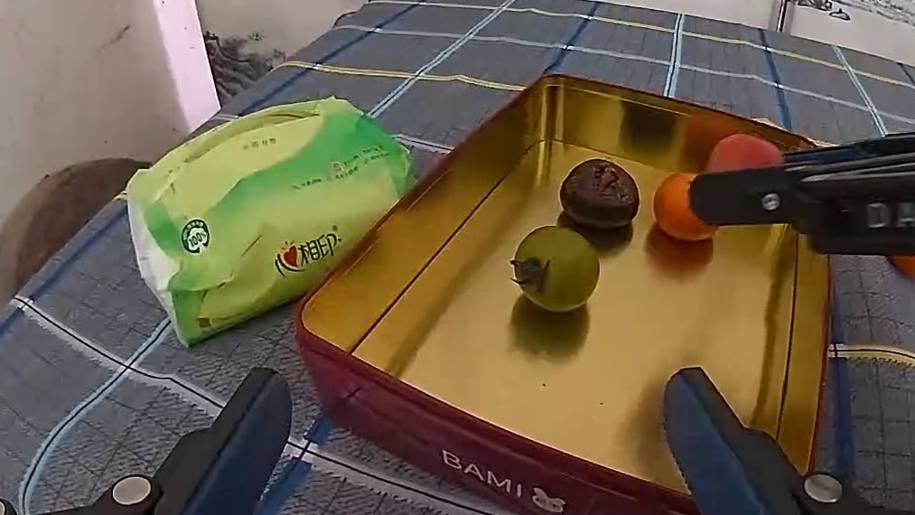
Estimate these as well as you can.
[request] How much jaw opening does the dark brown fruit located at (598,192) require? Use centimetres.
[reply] Approximately 4.2 cm
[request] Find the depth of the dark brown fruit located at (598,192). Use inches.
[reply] Approximately 11.1 in
